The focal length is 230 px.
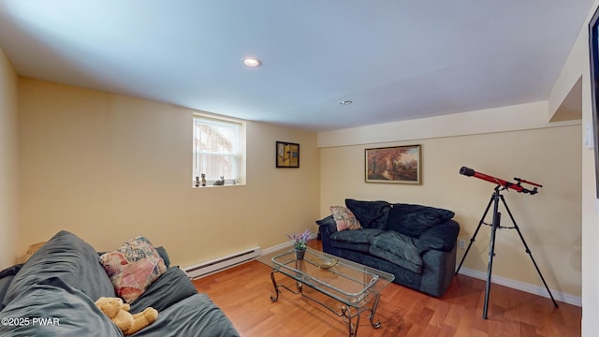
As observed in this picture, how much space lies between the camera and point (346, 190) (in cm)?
427

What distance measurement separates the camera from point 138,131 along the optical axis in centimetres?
251

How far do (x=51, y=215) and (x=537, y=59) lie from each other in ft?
13.1

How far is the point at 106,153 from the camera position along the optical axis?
2.31m

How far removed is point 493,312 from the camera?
7.19 feet

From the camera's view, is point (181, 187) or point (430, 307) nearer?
point (430, 307)

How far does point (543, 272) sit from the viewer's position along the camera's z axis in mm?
2502

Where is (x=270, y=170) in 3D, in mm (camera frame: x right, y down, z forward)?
(-481, 38, 3814)

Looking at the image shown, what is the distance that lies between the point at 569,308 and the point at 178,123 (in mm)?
4512

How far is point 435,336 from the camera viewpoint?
1880mm

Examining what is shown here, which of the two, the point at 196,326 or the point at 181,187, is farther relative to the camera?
the point at 181,187

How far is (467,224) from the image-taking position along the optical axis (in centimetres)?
298

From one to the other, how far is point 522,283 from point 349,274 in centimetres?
205

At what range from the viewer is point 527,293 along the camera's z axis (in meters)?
2.54

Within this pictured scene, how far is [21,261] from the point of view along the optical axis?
6.23 ft

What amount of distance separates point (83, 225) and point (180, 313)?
1.57 m

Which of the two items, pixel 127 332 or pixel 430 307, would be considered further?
pixel 430 307

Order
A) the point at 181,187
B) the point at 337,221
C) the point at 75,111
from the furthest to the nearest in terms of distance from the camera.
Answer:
the point at 337,221, the point at 181,187, the point at 75,111

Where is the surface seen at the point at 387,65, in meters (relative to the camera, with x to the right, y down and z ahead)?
(0.63, -0.74, 1.69)

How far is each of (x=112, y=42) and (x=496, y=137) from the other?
12.3 ft

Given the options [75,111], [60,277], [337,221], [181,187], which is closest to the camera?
[60,277]

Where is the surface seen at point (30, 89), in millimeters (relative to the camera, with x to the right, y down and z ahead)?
(-2230, -655, 1939)

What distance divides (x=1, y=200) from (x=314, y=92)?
7.73 ft
